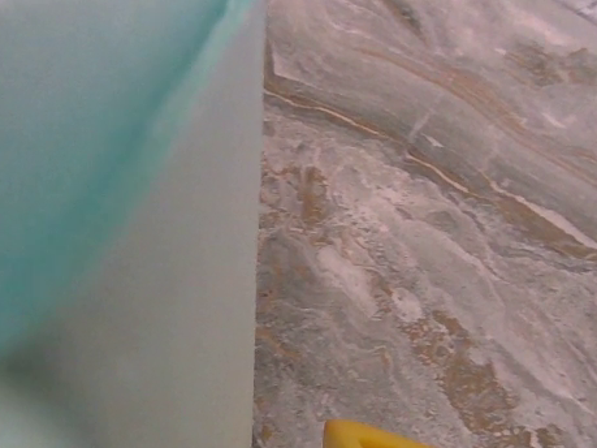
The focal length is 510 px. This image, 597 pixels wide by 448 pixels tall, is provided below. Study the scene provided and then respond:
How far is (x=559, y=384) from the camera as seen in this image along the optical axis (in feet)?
0.79

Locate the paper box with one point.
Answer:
[96, 268]

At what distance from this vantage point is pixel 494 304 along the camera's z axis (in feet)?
0.82

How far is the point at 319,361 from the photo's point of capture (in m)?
0.23

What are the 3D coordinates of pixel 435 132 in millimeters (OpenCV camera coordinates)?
(71, -48, 275)

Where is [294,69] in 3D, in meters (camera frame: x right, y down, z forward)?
(-0.003, -0.081, 0.274)

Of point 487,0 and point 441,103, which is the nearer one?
point 441,103

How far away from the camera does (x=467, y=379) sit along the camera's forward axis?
235mm

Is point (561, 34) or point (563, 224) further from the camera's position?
point (561, 34)

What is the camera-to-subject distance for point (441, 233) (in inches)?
10.11

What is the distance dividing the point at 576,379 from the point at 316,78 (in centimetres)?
19.5

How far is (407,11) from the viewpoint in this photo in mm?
299

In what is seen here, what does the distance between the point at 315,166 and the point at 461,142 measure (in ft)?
0.26

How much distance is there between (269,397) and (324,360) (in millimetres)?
30

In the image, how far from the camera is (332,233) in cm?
24.7

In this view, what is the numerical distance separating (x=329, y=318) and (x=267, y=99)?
0.382 feet

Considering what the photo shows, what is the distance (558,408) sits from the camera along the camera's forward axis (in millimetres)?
237

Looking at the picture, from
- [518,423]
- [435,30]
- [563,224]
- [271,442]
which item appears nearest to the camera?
[271,442]
